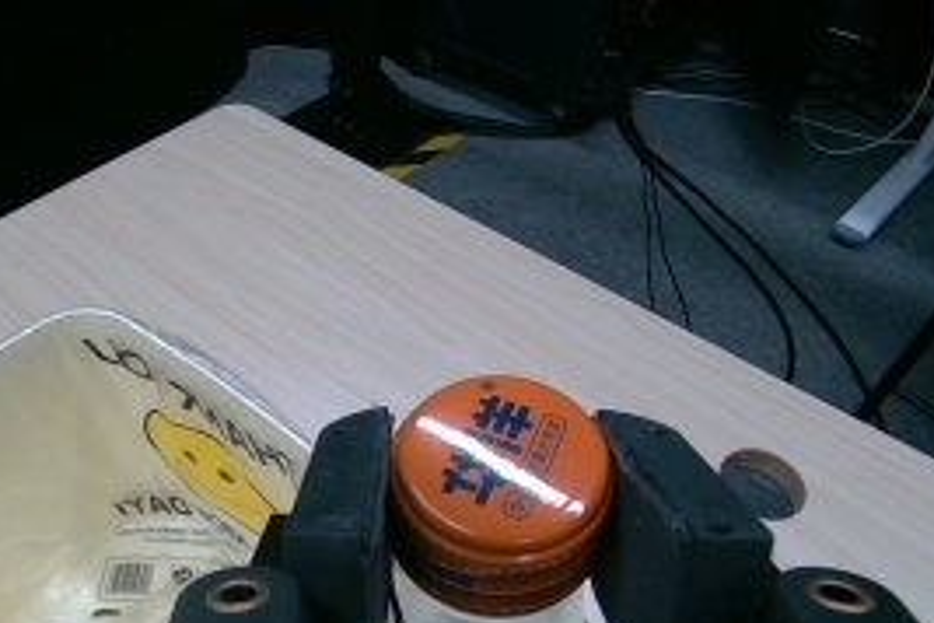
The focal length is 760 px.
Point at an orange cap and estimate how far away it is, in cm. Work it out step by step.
Location: (501, 460)
Opposite edges: (501, 376), (501, 614)
Size in the image = 614 - 376 = 238 px
Real size ≈ 2.9 cm
Depth = focal length * real size / size in the image = 760 * 2.9 / 238 = 9.3 cm
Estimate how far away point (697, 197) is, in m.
1.609
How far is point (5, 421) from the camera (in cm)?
31.3
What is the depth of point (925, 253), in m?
1.510
